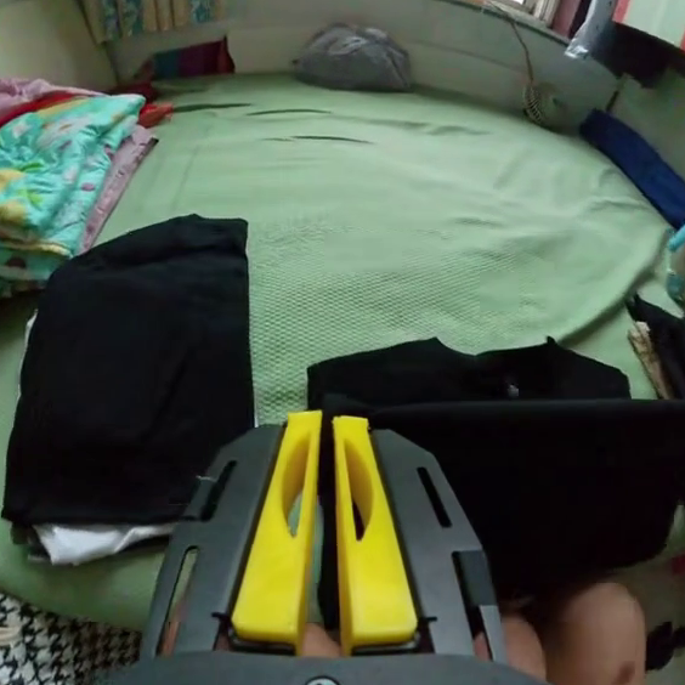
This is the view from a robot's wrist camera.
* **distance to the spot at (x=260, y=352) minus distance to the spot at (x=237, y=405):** 7.0 cm
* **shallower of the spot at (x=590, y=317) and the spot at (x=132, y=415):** the spot at (x=132, y=415)
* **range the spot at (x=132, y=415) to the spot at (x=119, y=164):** 66.9 cm
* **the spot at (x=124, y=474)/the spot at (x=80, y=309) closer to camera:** the spot at (x=124, y=474)
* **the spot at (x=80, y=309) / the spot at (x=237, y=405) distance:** 25.0 cm
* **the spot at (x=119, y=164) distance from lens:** 65.6 cm
